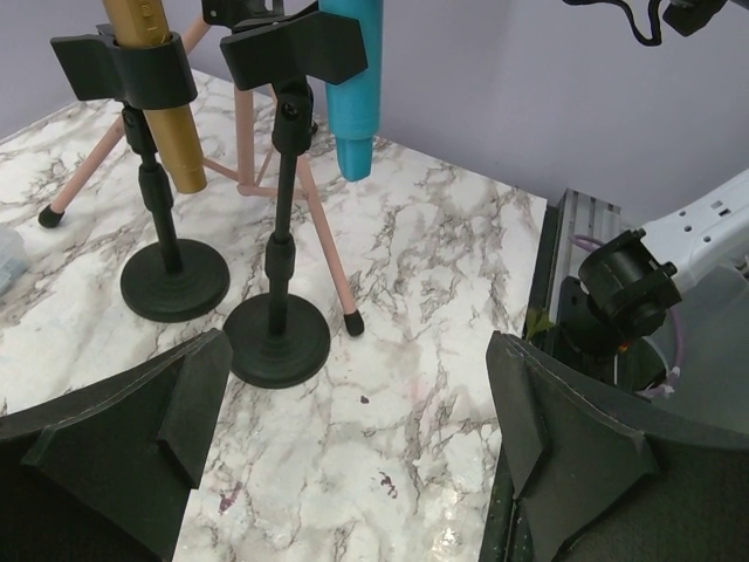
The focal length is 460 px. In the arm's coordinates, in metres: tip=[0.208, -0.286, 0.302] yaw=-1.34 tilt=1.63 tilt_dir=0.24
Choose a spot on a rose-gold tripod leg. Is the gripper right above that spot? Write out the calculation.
Rose-gold tripod leg: pixel (191, 34)
Going straight down, the gripper lands at: (308, 558)
Error right in the picture ≈ -0.157 m
Error up in the picture ≈ 0.359 m
Picture right, in the arm's axes = (cos(yaw), sin(yaw)) = (cos(-1.34), sin(-1.34)) = (0.229, -0.973)
Picture up, in the arm's axes = (-sin(yaw), cos(yaw)) = (0.973, 0.229)
Move = error right * picture right + error up * picture up = -0.157 * (0.229, -0.973) + 0.359 * (0.973, 0.229) = (0.313, 0.235) m
Goal = tip + move = (0.208, -0.286) + (0.313, 0.235) = (0.521, -0.051) m
Distance to move = sqrt(0.313^2 + 0.235^2) = 0.391 m
Lined up (within 0.02 m)? 0.391 >= 0.02, so no
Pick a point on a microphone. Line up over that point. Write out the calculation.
Microphone: pixel (355, 98)
Going straight down, the gripper lands at: (308, 558)
Error right in the picture ≈ -0.008 m, after correcting for the viewing angle (in raw pixels, the point is right of the landing spot)
Error up in the picture ≈ 0.167 m
Picture right, in the arm's axes = (cos(yaw), sin(yaw)) = (cos(-1.34), sin(-1.34)) = (0.229, -0.973)
Picture up, in the arm's axes = (-sin(yaw), cos(yaw)) = (0.973, 0.229)
Move = error right * picture right + error up * picture up = -0.008 * (0.229, -0.973) + 0.167 * (0.973, 0.229) = (0.161, 0.046) m
Goal = tip + move = (0.208, -0.286) + (0.161, 0.046) = (0.369, -0.240) m
Distance to move = sqrt(0.161^2 + 0.046^2) = 0.167 m
Lined up before the move (within 0.02 m)? 0.167 >= 0.02, so no
